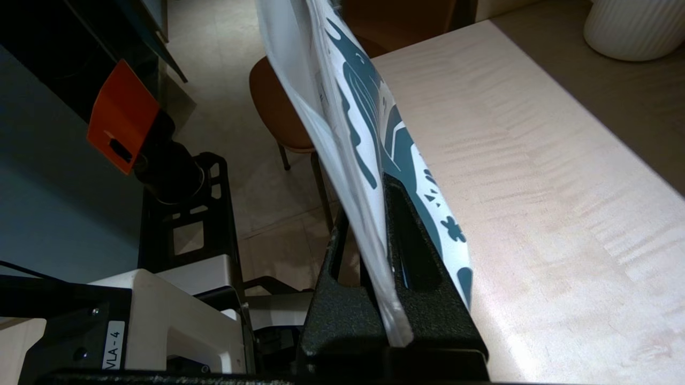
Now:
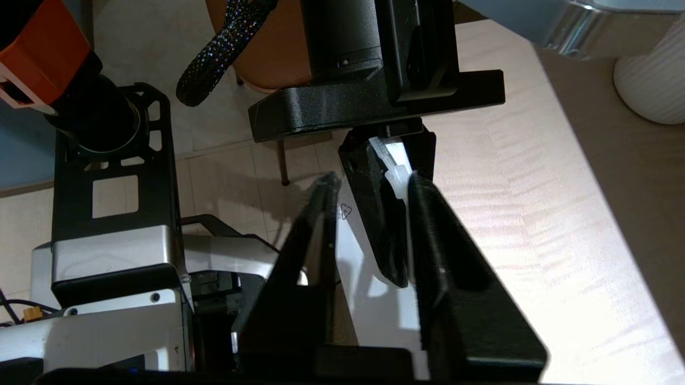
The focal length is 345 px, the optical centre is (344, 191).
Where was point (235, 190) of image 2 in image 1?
[291, 261]
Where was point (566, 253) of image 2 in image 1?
[578, 174]
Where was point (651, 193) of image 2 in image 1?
[651, 114]
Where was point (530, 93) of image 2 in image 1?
[511, 66]
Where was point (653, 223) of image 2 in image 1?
[661, 136]
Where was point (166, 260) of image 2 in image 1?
[227, 283]
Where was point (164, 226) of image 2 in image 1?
[225, 256]
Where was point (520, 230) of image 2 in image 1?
[526, 163]
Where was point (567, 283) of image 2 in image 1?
[585, 197]
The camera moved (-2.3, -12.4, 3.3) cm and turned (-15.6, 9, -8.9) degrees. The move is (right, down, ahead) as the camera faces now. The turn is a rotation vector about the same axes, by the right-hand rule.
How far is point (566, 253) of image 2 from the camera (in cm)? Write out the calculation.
Match in image 1: (578, 174)
Lens distortion: small
Without the rotation = (578, 174) rotated by (15.6, -9, 8.9) degrees = (519, 114)
Shift in y = 114 - 253 = -139 px
Pixels from centre = 114 - 191 = -77 px
Depth = (focal length * move down - pixels from centre * move ahead) / shift = (345 * (-12.4) - (-77) * 3.3) / (-139) = (-4278 - (-254.1)) / (-139) = -4023.9 / (-139) = 28.9 cm
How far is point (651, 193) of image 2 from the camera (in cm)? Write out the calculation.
Match in image 1: (651, 114)
Lens distortion: small
Without the rotation = (651, 114) rotated by (15.6, -9, 8.9) degrees = (598, 68)
Shift in y = 68 - 193 = -125 px
Pixels from centre = 68 - 191 = -123 px
Depth = (focal length * move down - pixels from centre * move ahead) / shift = (345 * (-12.4) - (-123) * 3.3) / (-125) = (-4278 - (-405.9)) / (-125) = -3872.1 / (-125) = 31.0 cm
